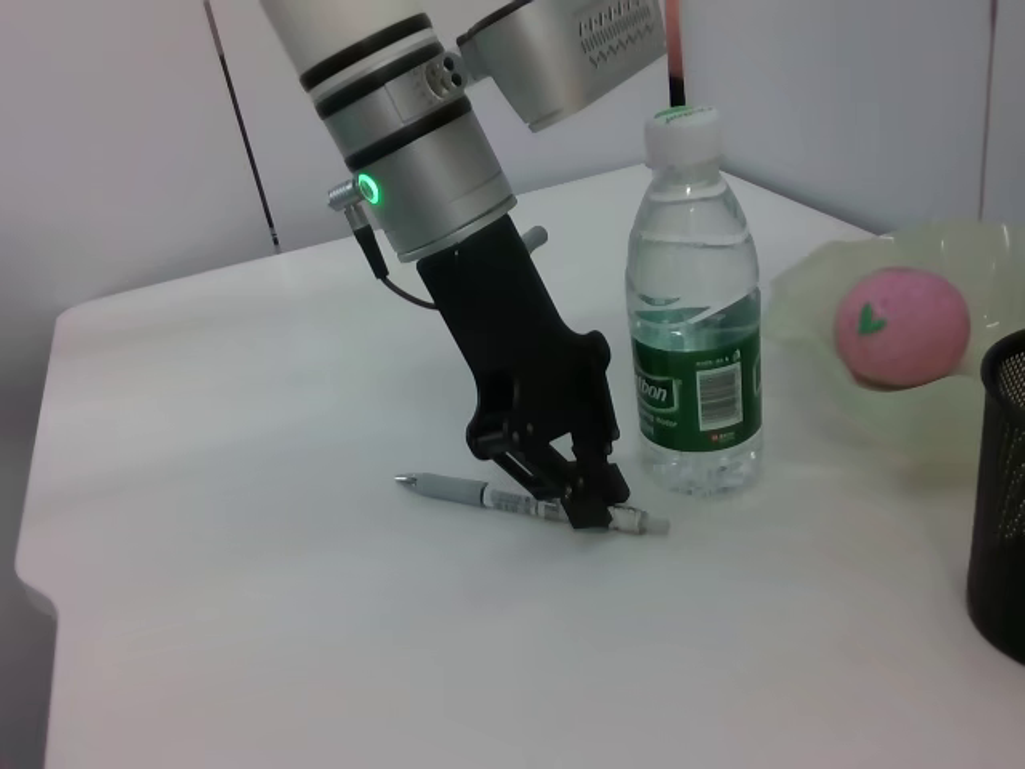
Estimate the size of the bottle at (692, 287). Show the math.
Actual span ≈ 18.0 cm
Opposite edges: (690, 107), (696, 495)
Apparent span = √((696 − 690)² + (495 − 107)²) = 388 px
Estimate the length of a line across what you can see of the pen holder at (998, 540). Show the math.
Actual span ≈ 11.2 cm
Opposite edges: (996, 343), (996, 646)
Apparent span = 646 − 343 = 303 px
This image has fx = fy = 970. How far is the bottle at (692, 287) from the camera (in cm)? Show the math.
Distance = focal length × actual span / apparent span = 970 × 18.0 / 388 = 45.0 cm
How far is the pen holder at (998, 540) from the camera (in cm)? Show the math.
Distance = focal length × actual span / apparent span = 970 × 11.2 / 303 = 35.9 cm
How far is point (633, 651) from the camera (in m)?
0.390
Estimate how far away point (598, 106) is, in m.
0.944
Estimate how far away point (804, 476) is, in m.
0.477
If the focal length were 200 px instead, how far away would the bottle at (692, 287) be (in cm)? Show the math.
Distance = focal length × actual span / apparent span = 200 × 18.0 / 388 = 9.3 cm
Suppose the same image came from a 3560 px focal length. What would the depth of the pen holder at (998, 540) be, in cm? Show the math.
Distance = focal length × actual span / apparent span = 3560 × 11.2 / 303 = 131.6 cm
